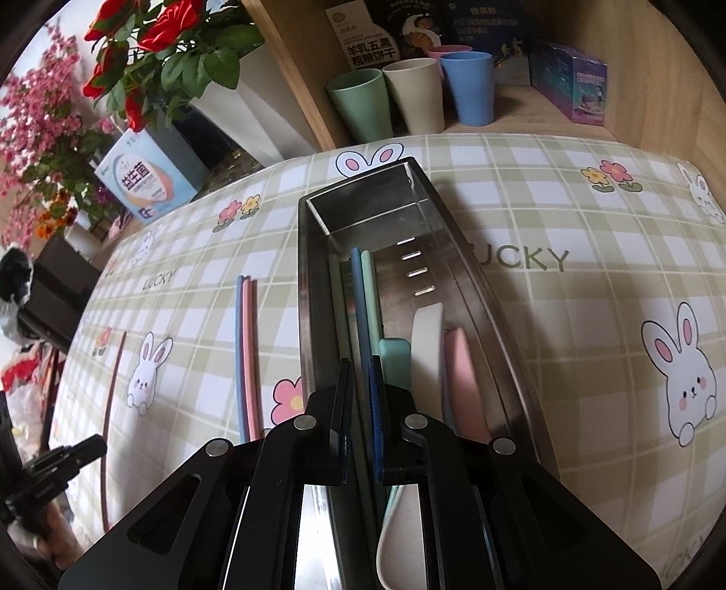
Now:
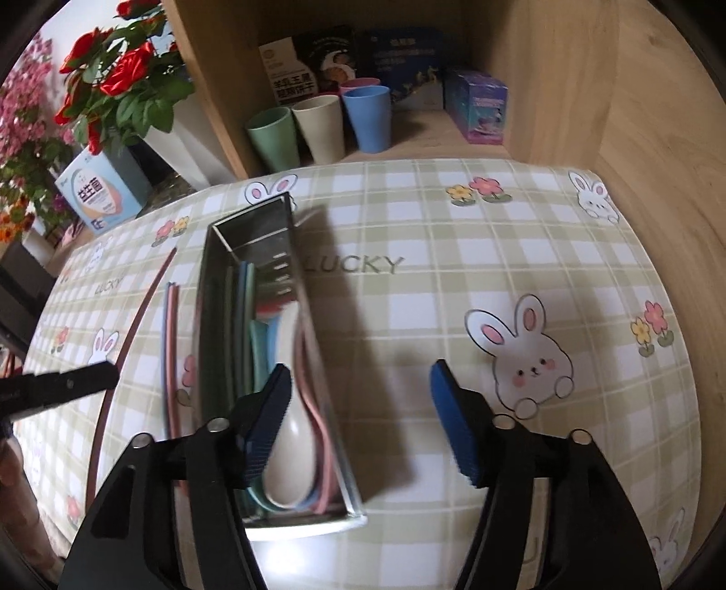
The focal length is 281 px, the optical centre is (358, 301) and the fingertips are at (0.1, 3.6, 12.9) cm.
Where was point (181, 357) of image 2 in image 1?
[267, 381]
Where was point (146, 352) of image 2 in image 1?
[212, 370]
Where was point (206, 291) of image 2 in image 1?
[310, 285]
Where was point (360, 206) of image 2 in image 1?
[495, 183]
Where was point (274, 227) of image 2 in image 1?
[390, 204]
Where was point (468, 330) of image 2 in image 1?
[644, 345]
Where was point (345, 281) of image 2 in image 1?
[508, 279]
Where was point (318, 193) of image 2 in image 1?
[435, 166]
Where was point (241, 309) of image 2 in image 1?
[362, 313]
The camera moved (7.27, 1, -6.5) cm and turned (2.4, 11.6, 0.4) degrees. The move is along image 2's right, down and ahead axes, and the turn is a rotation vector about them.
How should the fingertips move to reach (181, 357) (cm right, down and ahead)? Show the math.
Same point in image 1: (267, 381)
Lens distortion: too large to triangulate
Depth by eye ≈ 22.8 cm
Right of the camera ≈ -17.0 cm
Down from the camera ≈ 5.4 cm
From the fingertips = (right, down, depth) - fingertips = (-17.0, 5.4, 22.8) - (0.1, 3.6, 12.9) = (-17.1, 1.8, 9.9) cm
Is that point where the fingertips would close? no
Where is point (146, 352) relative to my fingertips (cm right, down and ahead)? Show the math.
Same point in image 1: (212, 370)
Lens distortion: too large to triangulate
Depth by eye ≈ 23.8 cm
Right of the camera ≈ -23.1 cm
Down from the camera ≈ 5.5 cm
From the fingertips = (right, down, depth) - fingertips = (-23.1, 5.5, 23.8) - (0.1, 3.6, 12.9) = (-23.2, 1.9, 10.9) cm
Is that point where the fingertips would close? no
